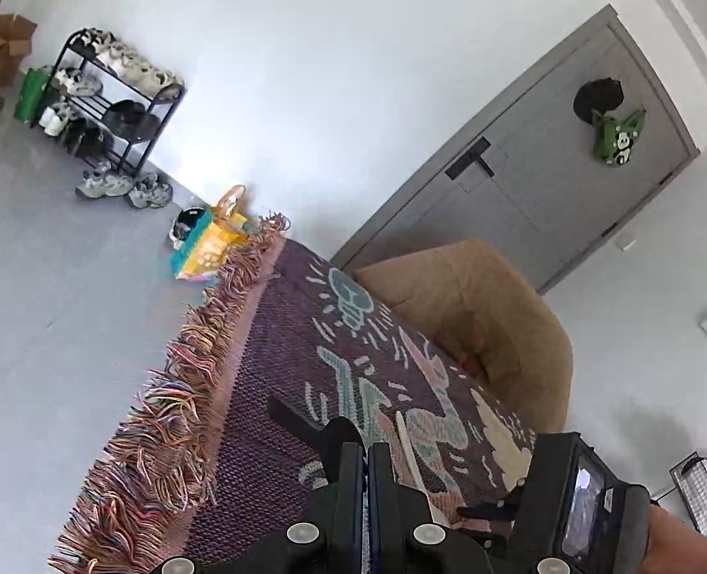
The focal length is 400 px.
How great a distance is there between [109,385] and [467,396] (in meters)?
0.903

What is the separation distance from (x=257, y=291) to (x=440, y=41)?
58.92 inches

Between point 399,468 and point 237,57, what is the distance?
1.685 m

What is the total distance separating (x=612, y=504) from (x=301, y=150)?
1.661 metres

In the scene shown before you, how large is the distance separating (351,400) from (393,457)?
0.220 feet

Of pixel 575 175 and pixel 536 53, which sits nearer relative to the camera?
pixel 536 53

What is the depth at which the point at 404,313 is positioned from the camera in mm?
738

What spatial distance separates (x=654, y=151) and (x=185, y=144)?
219.2 cm

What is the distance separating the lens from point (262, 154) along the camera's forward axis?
1.659m

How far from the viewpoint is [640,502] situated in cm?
21.8

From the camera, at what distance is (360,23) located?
4.496 ft

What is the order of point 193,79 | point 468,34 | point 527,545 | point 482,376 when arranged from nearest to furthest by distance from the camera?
point 527,545, point 482,376, point 468,34, point 193,79

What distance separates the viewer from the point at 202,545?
0.174 metres

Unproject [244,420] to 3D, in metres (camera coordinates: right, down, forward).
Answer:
(-0.077, 0.092, 0.263)

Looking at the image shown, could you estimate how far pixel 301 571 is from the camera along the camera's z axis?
6.5 cm

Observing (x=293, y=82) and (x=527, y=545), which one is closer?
(x=527, y=545)

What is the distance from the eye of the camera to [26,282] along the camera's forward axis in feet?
2.972

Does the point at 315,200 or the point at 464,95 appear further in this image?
the point at 315,200

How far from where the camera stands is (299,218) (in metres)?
1.795

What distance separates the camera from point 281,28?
1389 mm

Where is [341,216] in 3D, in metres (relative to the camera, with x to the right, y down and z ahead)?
(-0.054, -0.317, 1.781)

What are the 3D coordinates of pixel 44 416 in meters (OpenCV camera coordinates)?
(-0.746, 0.273, 0.712)

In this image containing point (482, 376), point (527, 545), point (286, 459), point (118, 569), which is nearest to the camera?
point (118, 569)
